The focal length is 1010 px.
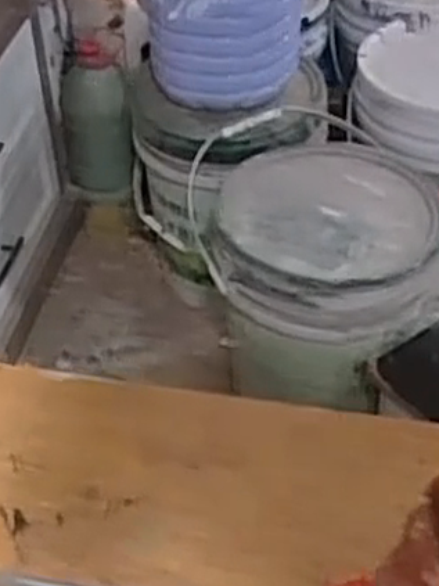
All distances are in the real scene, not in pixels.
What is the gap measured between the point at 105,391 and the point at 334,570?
140 millimetres

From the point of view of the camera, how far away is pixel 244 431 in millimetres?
502

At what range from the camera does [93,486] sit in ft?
1.582

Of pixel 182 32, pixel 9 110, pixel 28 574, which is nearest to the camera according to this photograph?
pixel 28 574

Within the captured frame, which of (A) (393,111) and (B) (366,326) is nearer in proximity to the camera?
(B) (366,326)

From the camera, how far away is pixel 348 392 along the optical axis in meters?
1.372

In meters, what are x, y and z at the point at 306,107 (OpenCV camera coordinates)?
(0.130, -0.277, 1.504)

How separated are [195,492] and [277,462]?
0.041 meters

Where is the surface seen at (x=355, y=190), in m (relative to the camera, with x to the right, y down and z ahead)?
(0.180, -0.138, 1.368)

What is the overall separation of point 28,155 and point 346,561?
1.322 meters

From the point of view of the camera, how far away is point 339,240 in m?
1.276

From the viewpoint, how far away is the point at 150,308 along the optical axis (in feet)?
5.993

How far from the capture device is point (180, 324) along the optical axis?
1.770m

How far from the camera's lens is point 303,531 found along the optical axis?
0.465 m

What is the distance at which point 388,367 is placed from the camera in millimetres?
1316

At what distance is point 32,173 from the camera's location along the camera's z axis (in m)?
1.678

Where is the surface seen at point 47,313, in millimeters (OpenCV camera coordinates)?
(-293, 35, 1725)

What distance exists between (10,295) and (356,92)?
631 millimetres

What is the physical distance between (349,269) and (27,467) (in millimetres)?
823

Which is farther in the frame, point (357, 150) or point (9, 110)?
point (9, 110)

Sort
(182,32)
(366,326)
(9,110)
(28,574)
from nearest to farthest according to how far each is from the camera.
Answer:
(28,574) < (366,326) < (182,32) < (9,110)

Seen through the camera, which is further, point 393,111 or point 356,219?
point 393,111

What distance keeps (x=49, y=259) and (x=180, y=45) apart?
50.2 centimetres
